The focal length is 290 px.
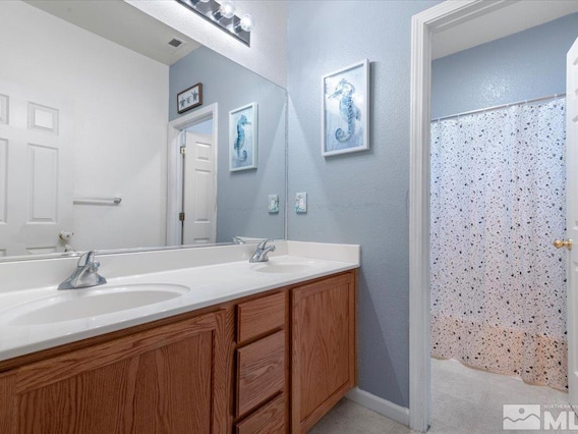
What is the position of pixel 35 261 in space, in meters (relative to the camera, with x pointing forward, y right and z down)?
(0.92, -0.82, 0.14)

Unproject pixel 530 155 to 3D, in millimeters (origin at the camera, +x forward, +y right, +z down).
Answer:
(1974, 1597, -408)

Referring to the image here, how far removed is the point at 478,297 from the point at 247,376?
1909 mm

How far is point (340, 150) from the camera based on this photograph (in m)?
1.65

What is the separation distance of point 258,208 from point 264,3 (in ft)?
4.09

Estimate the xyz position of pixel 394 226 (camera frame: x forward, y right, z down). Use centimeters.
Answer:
(148, 53, 5)

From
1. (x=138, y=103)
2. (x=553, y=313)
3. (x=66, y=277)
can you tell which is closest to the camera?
(x=66, y=277)

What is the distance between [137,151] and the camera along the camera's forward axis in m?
1.19

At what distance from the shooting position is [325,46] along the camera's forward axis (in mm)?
1749

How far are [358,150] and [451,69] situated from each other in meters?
1.58

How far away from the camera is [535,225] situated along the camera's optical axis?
1.94 metres

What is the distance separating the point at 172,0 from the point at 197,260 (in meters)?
1.19

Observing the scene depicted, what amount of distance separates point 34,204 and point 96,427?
2.35 feet

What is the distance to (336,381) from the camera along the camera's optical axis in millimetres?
1420

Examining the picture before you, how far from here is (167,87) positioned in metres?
1.28

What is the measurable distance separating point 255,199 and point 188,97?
68 cm

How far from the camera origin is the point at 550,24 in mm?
2095

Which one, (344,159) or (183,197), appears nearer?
(183,197)

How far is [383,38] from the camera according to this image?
5.01 ft

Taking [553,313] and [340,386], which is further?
[553,313]

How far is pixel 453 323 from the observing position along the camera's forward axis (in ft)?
7.24

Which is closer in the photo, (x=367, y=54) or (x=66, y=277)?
(x=66, y=277)

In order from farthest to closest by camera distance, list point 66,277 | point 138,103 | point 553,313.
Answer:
point 553,313
point 138,103
point 66,277
